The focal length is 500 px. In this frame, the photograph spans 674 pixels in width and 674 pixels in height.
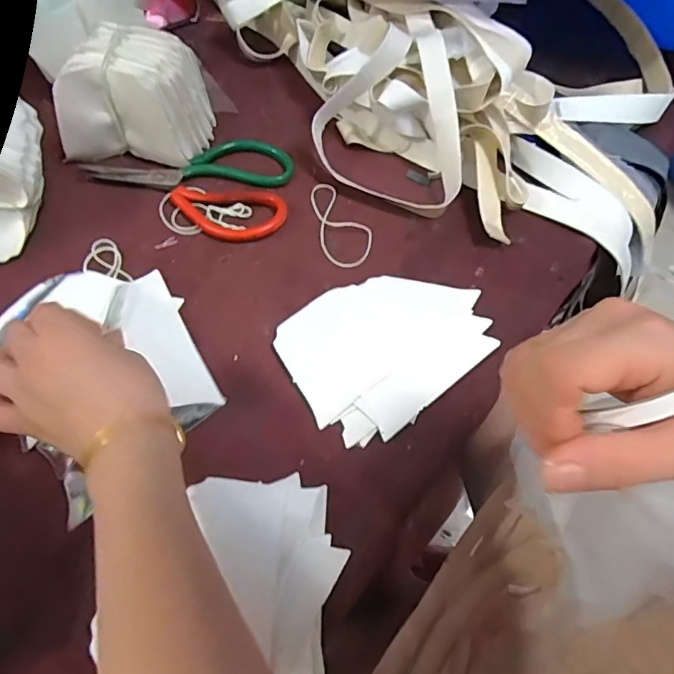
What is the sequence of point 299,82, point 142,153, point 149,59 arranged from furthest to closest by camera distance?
point 299,82 > point 142,153 > point 149,59

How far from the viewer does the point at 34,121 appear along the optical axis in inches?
16.17

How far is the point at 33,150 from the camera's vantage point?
1.286 feet

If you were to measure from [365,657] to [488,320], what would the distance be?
0.48m

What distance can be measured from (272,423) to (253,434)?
1.5 cm

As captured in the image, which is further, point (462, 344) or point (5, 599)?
point (462, 344)

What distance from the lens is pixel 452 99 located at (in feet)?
1.46

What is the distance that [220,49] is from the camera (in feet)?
1.86

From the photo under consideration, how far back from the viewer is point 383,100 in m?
0.45

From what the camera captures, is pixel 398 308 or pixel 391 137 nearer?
pixel 398 308

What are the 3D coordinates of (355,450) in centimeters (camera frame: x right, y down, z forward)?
(1.4, 8.1, 36.0)

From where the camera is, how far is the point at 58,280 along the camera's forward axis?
391 mm

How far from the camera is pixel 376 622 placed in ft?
2.17

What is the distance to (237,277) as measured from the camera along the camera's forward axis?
0.42 metres

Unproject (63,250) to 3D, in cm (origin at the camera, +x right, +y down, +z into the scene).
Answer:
(-23.2, -7.3, 42.7)

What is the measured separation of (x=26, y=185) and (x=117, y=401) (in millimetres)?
214

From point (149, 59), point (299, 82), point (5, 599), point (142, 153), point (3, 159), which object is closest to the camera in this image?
point (5, 599)

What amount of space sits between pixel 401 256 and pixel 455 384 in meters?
0.13

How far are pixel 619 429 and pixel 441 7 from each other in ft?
1.54

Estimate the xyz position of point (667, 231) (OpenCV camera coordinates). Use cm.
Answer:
(88.1, -28.1, 134.4)

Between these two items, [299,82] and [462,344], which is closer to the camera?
[462,344]

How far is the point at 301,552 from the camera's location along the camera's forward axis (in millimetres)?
321

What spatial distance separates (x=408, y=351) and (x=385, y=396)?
45 mm
